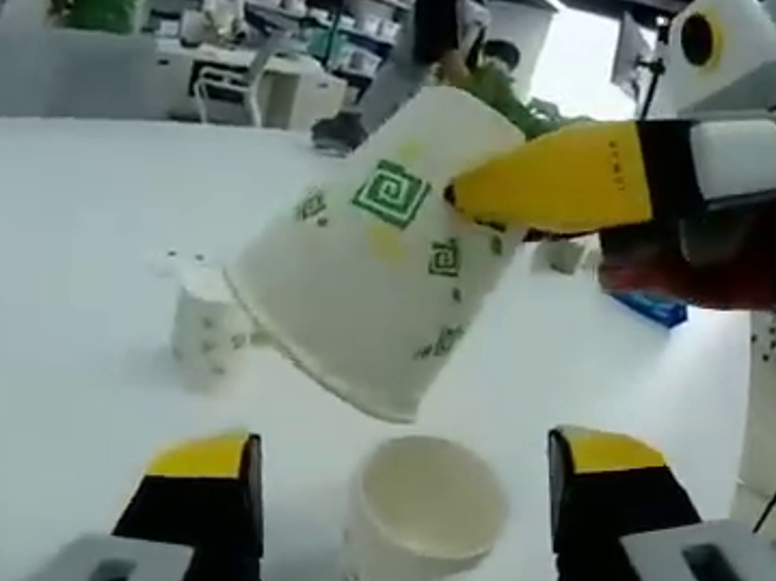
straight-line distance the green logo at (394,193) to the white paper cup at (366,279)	0.02 m
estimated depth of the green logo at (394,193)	0.12 m
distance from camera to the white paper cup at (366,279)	0.11 m
